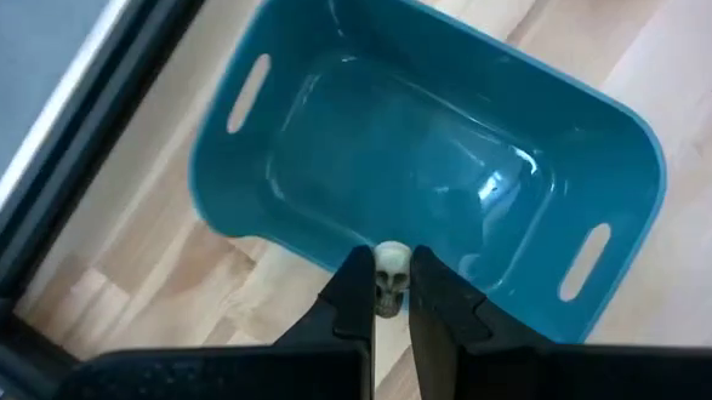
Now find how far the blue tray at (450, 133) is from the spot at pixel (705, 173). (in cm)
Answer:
12.4 cm
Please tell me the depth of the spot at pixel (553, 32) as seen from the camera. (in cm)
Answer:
18.6 cm
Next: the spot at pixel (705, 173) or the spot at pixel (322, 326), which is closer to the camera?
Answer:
the spot at pixel (322, 326)
